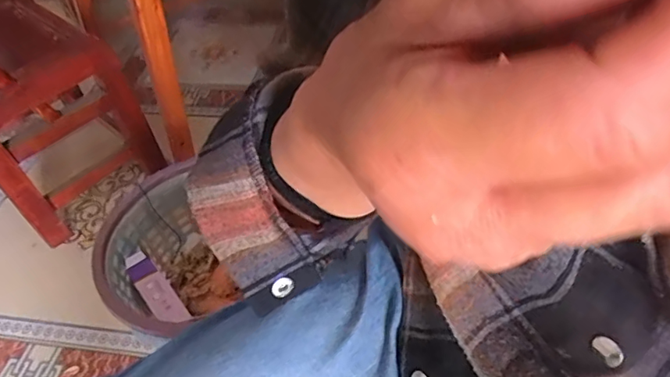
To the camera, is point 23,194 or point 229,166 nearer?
point 229,166

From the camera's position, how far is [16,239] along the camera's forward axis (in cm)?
111.0

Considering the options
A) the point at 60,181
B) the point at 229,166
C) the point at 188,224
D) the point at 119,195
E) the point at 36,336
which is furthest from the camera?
the point at 119,195

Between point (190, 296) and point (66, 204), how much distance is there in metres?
0.536

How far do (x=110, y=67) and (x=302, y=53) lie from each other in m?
0.905

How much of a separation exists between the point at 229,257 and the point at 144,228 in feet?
1.771

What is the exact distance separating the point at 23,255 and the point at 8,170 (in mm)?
223

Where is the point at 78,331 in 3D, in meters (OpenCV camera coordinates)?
(-0.457, 0.254, 0.930)

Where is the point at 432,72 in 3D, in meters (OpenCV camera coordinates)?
(0.018, -0.022, 0.098)

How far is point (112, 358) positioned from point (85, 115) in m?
0.467

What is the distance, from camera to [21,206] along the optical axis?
99.4 cm

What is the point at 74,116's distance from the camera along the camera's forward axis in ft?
3.349

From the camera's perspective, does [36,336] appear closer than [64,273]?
Yes

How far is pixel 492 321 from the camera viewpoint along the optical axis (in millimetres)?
280

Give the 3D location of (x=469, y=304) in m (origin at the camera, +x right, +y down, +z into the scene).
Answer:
(0.074, 0.064, 0.288)

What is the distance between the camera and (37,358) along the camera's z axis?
0.900 metres

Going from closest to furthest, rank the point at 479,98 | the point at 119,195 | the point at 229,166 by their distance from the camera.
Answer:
the point at 479,98 < the point at 229,166 < the point at 119,195

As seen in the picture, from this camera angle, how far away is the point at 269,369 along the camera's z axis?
36.6cm

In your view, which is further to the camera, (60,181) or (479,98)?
(60,181)

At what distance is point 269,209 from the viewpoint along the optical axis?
277 mm

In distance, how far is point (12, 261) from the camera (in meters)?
1.070

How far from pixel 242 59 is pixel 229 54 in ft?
0.177

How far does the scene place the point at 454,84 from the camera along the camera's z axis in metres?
0.093
